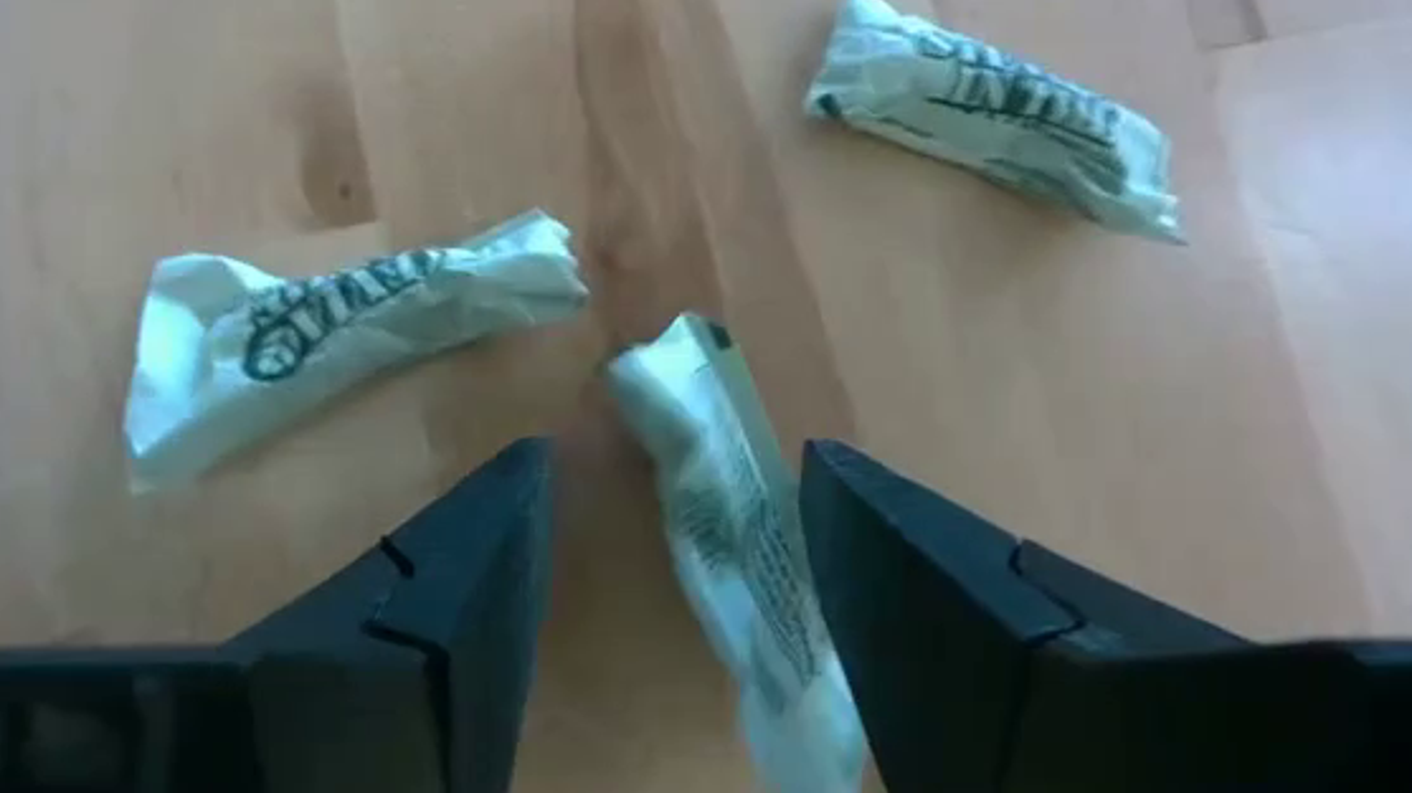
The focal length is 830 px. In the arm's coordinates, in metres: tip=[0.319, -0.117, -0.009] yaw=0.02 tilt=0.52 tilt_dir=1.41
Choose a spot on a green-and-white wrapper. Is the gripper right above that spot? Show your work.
Green-and-white wrapper: at (678, 381)
Going straight down, the gripper lands at: (692, 485)
Error right in the image ≈ -0.003 m
Error up in the image ≈ 0.013 m
Image right, in the arm's axes = (cos(yaw), sin(yaw)) = (cos(0.02), sin(0.02)) = (1.000, 0.020)
Image up, in the arm's axes = (-sin(yaw), cos(yaw)) = (-0.020, 1.000)
Move = error right * image right + error up * image up = -0.003 * (1.000, 0.020) + 0.013 * (-0.020, 1.000) = (-0.003, 0.013) m
Goal = tip + move = (0.319, -0.117) + (-0.003, 0.013) = (0.316, -0.104) m
Distance to move = sqrt((-0.003)^2 + 0.013^2) = 0.013 m
Lined up (within 0.02 m)? 0.013 < 0.02, so yes
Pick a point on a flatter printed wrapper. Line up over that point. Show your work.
Flatter printed wrapper: at (259, 343)
Going straight down, the gripper lands at: (692, 485)
Error right in the image ≈ -0.053 m
Error up in the image ≈ 0.016 m
Image right, in the arm's axes = (cos(yaw), sin(yaw)) = (cos(0.02), sin(0.02)) = (1.000, 0.020)
Image up, in the arm's axes = (-sin(yaw), cos(yaw)) = (-0.020, 1.000)
Move = error right * image right + error up * image up = -0.053 * (1.000, 0.020) + 0.016 * (-0.020, 1.000) = (-0.053, 0.015) m
Goal = tip + move = (0.319, -0.117) + (-0.053, 0.015) = (0.266, -0.102) m
Distance to move = sqrt((-0.053)^2 + 0.015^2) = 0.055 m
Already lined up (within 0.02 m)? 0.055 >= 0.02, so no
